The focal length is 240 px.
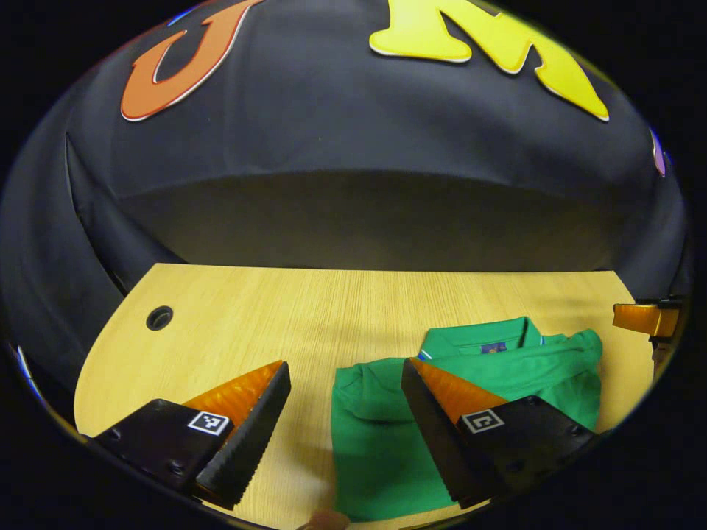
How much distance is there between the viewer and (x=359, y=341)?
0.999 ft

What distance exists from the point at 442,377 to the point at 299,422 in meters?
0.217

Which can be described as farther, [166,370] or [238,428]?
[166,370]

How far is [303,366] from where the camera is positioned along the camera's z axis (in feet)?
0.923

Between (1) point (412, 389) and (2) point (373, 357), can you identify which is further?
(2) point (373, 357)

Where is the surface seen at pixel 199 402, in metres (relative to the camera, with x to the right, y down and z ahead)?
(-0.071, 0.071, 0.073)

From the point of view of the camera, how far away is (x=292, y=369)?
0.278m

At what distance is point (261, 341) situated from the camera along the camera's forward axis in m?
0.304

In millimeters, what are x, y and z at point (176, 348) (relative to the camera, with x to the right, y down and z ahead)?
(-295, 156, 286)

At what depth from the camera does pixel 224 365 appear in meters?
0.276

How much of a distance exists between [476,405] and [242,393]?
0.109 metres

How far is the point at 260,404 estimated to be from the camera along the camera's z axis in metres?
0.083

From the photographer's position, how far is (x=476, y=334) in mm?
271

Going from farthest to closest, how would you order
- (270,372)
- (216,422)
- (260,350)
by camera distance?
(260,350) → (270,372) → (216,422)

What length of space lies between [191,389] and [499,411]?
368 millimetres

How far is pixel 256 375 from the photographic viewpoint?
111 millimetres

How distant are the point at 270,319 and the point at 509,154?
0.402 metres
